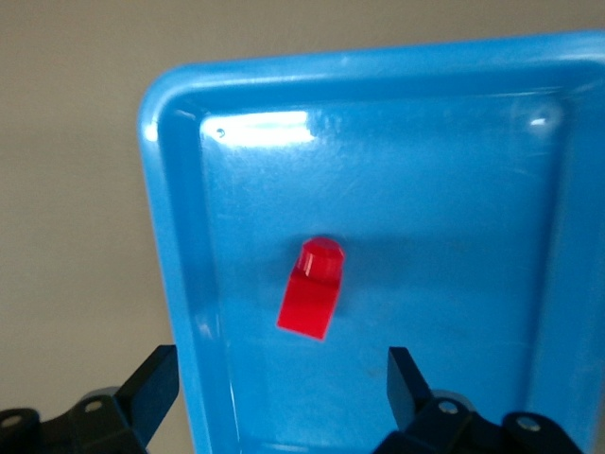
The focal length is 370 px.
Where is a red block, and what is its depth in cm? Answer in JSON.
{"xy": [312, 288], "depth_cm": 21.4}
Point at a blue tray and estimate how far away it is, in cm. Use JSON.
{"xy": [175, 237], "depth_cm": 22.3}
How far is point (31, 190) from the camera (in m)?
0.26
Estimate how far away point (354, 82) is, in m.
0.19
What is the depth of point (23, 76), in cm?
23.8
